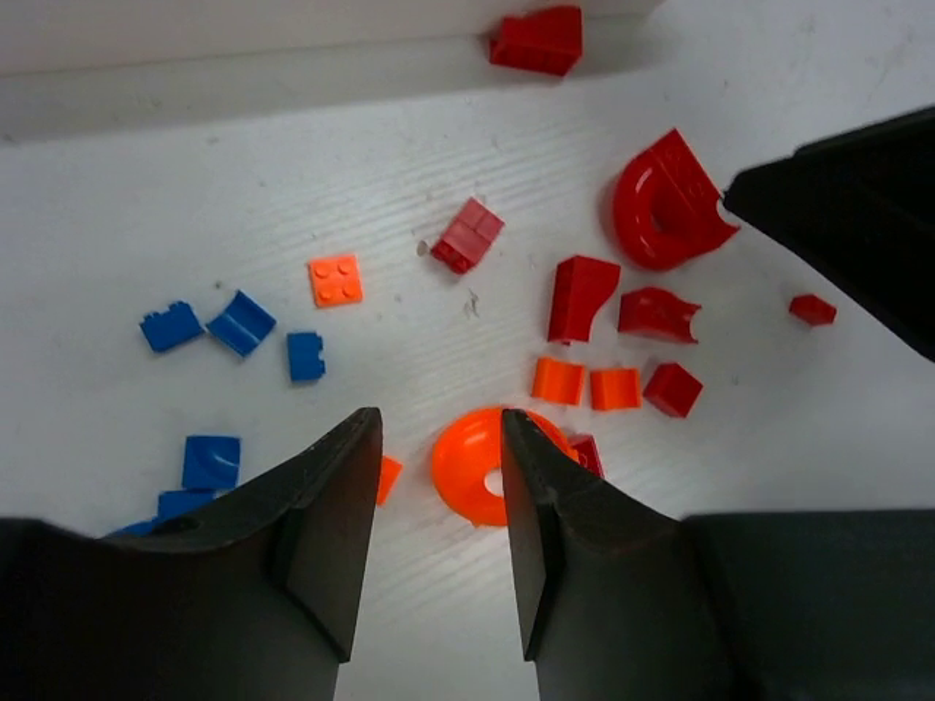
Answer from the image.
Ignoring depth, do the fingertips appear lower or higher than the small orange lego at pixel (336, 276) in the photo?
In the photo, the fingertips appear lower than the small orange lego at pixel (336, 276).
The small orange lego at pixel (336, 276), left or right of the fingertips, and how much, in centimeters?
The horizontal offset in the image from the tool tip to the small orange lego at pixel (336, 276) is 4.0 cm left.
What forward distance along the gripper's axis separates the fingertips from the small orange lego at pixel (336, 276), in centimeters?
The gripper's remaining advance to be level with the small orange lego at pixel (336, 276) is 6.5 cm.
